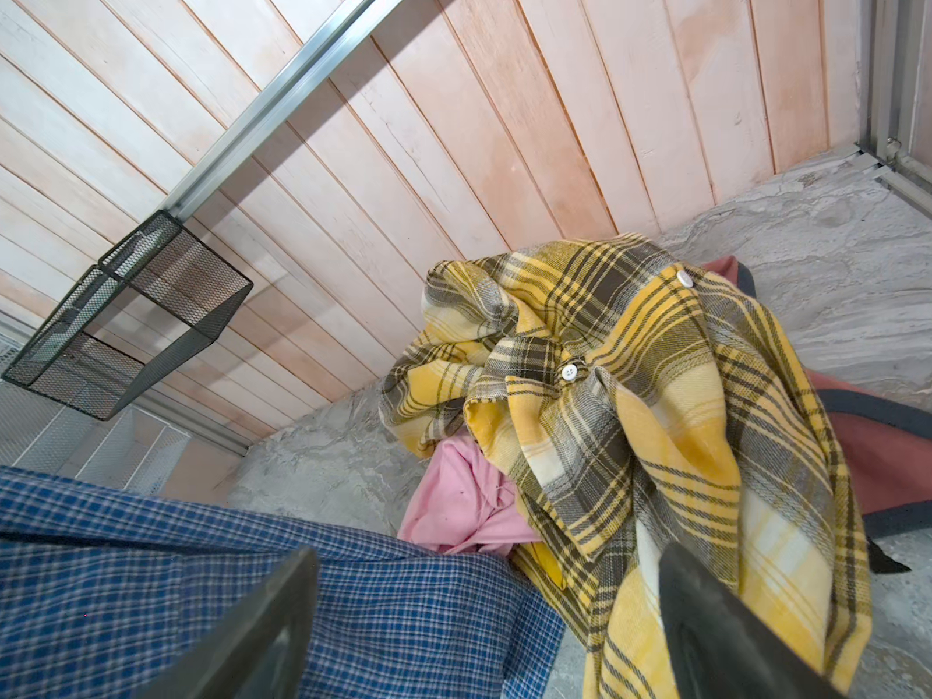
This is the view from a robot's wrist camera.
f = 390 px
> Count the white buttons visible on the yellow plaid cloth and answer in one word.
Two
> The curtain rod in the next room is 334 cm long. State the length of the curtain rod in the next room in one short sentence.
The curtain rod in the next room is 334 cm long.
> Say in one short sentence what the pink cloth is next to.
The pink cloth is next to the yellow plaid shirt and the blue checked cloth.
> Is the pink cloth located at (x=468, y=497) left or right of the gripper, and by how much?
0.012 m left, roughly.
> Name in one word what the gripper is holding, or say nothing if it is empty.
Nothing
